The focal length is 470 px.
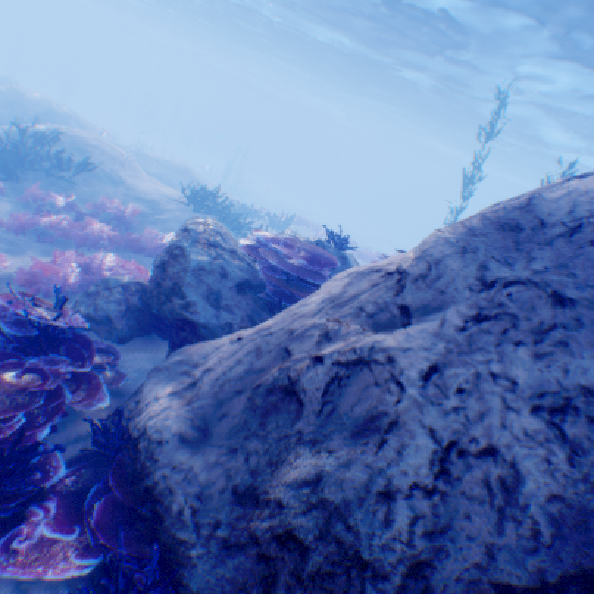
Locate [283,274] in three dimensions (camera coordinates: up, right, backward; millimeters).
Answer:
(342, -184, -6443)

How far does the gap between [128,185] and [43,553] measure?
12523 mm

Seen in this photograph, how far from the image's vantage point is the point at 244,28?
34462mm

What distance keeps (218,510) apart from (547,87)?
79.5ft

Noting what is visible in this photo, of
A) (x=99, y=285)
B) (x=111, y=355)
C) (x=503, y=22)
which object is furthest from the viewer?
(x=503, y=22)

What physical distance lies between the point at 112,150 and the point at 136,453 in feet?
44.2

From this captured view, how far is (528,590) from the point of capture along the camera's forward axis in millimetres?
3067

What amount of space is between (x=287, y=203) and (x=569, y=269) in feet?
160

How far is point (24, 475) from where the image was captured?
3.92 m

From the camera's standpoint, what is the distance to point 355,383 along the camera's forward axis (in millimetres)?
3649

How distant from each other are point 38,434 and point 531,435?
380cm

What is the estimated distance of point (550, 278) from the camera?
374 cm

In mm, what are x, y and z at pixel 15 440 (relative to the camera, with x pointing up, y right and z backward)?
(-1107, -2229, -3962)

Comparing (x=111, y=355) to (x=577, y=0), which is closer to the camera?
(x=111, y=355)

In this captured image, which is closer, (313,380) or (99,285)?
(313,380)

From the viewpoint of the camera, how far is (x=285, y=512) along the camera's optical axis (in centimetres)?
327

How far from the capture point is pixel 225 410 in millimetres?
4258

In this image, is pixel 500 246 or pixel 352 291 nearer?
pixel 500 246

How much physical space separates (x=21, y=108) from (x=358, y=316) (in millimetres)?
22878

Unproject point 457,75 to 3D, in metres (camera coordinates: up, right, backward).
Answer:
(12.38, 9.00, -24.72)

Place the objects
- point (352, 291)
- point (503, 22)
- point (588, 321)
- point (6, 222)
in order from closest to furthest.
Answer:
point (588, 321) < point (352, 291) < point (6, 222) < point (503, 22)

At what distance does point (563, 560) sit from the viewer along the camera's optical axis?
3.05 meters

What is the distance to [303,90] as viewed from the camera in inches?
2148
